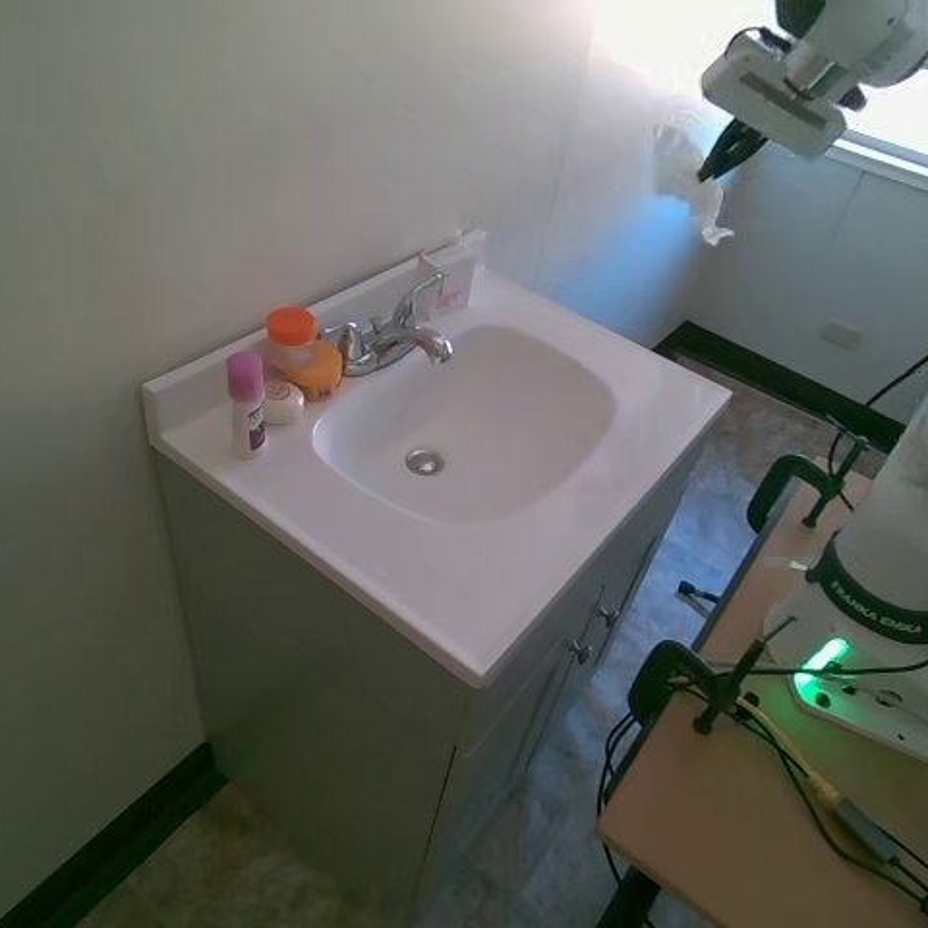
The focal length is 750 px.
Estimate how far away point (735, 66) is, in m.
0.900
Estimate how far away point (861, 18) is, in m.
0.751
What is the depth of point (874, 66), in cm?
78.3
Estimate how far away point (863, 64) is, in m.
0.786
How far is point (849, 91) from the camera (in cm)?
90.5
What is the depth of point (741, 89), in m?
0.924
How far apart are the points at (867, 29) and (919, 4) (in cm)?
5.2
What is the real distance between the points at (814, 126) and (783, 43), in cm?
12.0
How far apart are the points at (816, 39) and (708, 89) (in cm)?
15.7
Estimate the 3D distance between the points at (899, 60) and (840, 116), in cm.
17.3
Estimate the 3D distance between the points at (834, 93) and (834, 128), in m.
0.066
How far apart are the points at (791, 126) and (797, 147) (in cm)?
3.5
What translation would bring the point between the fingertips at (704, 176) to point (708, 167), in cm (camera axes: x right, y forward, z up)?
-0.2, -2.3, 0.5
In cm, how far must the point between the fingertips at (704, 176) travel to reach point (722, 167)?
3.1
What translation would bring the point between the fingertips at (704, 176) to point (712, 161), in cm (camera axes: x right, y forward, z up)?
0.0, -3.0, 0.9
